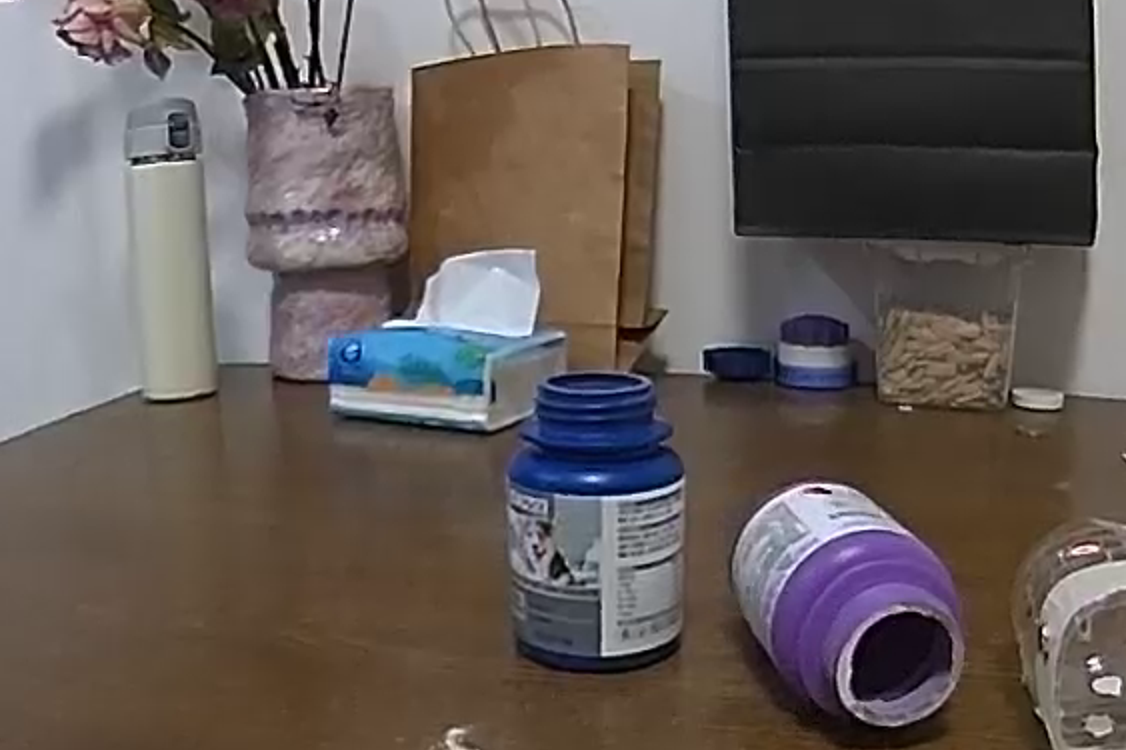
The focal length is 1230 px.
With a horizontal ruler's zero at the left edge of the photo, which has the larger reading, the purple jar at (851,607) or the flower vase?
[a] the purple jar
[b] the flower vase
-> a
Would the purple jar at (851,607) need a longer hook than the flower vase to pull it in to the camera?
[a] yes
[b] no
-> b
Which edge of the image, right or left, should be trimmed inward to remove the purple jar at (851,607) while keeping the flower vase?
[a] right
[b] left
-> a
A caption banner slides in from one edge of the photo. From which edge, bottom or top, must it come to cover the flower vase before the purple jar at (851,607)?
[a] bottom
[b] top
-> b
